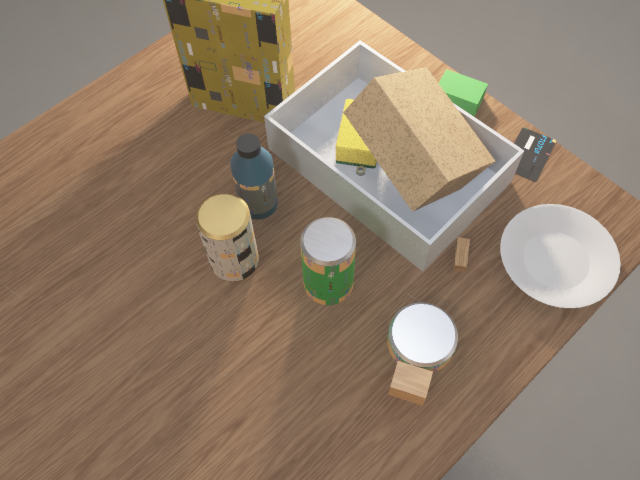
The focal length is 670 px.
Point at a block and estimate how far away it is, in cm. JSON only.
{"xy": [410, 383], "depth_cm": 80.1}
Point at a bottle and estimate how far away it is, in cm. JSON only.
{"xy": [254, 177], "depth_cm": 86.5}
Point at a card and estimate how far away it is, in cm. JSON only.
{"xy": [533, 153], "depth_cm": 99.9}
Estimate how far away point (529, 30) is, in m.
2.021
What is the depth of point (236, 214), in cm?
81.4
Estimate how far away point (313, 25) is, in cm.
113.6
